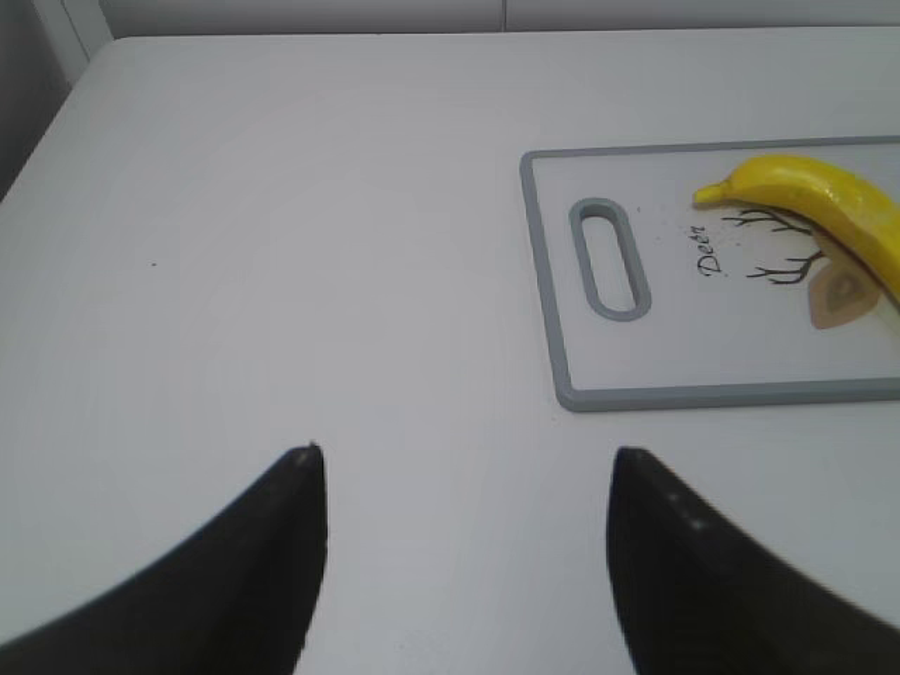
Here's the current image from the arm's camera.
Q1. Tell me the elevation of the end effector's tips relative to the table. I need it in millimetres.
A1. 219 mm

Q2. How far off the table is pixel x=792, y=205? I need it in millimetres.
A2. 17 mm

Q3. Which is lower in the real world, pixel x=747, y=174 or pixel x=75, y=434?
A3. pixel x=75, y=434

